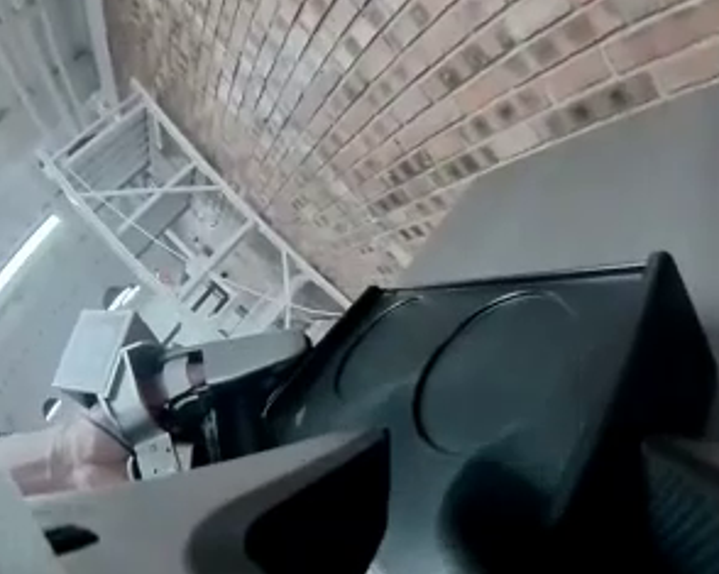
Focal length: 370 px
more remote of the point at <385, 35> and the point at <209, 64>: the point at <209, 64>
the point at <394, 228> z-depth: 1257 mm
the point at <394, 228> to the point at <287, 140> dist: 484 mm
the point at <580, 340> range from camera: 94 mm
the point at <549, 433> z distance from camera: 88 mm
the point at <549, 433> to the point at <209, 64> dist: 1558 mm
